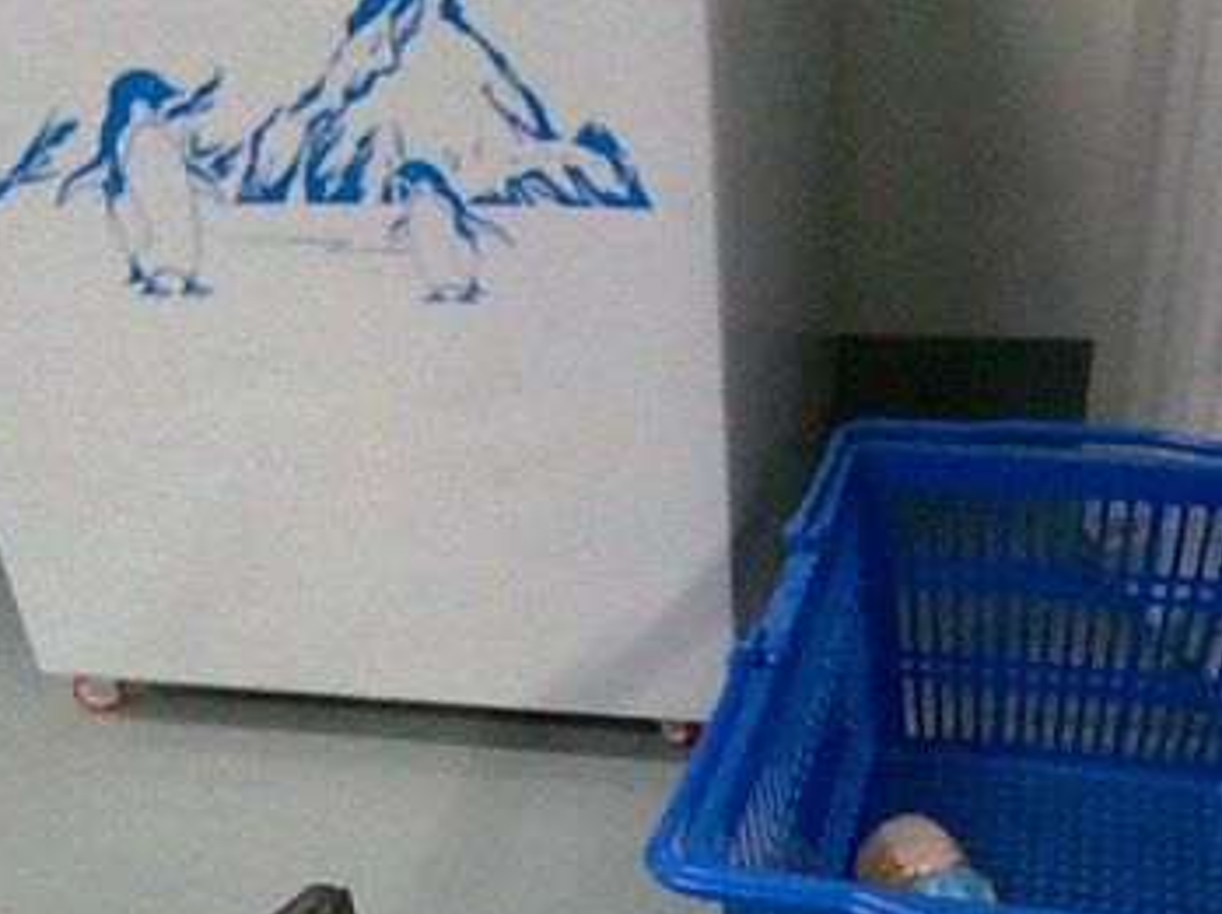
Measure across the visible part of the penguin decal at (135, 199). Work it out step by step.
Physical size ≈ 12.4 cm
Edge pixels: (130, 284), (145, 71)
Size in pixels = √((145 - 130)² + (284 - 71)²) = 214 px
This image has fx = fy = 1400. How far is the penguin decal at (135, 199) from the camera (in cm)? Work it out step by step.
Depth = focal length × physical size / size in pixels = 1400 × 12.4 / 214 = 81.1 cm
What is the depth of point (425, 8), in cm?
72.1
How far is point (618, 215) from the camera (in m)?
0.767
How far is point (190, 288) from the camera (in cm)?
82.0
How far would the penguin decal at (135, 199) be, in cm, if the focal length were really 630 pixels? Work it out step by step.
Depth = focal length × physical size / size in pixels = 630 × 12.4 / 214 = 36.5 cm
